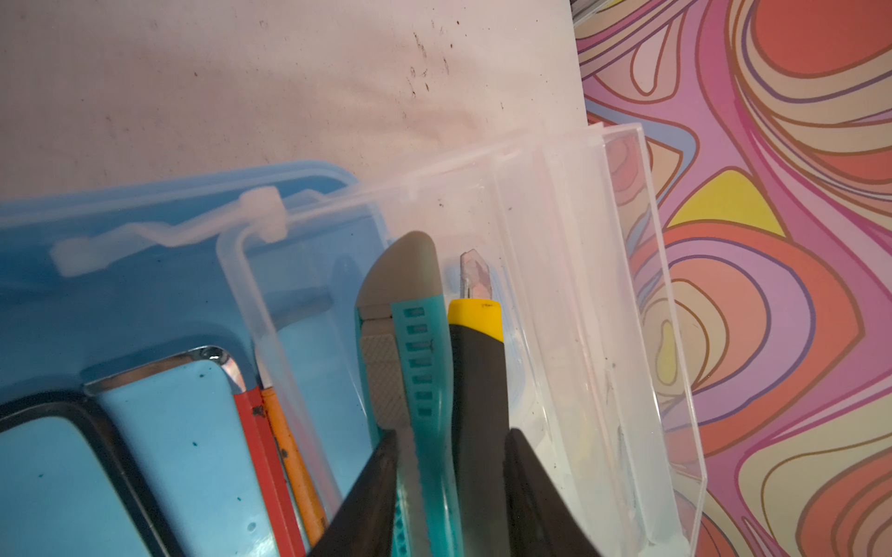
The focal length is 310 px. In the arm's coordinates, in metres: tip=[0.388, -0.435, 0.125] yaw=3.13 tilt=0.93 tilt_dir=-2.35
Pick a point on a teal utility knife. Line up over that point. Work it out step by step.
Teal utility knife: at (404, 343)
Going straight down, the gripper lands at: (446, 453)
Error right in the image ≈ -0.014 m
Error up in the image ≈ 0.031 m
Image right, in the arm's axes = (cos(yaw), sin(yaw)) = (cos(3.13), sin(3.13)) = (-1.000, 0.012)
Image up, in the arm's axes = (-sin(yaw), cos(yaw)) = (-0.012, -1.000)
Move = error right × image right + error up × image up = -0.014 × (-1.000, 0.012) + 0.031 × (-0.012, -1.000) = (0.014, -0.031) m
New position = tip + move = (0.388, -0.435) + (0.014, -0.031) = (0.402, -0.466) m
Length of the move = √(0.014² + (-0.031)²) = 0.034 m
Lined up already (within 0.02 m)? 0.034 ≥ 0.02, so no
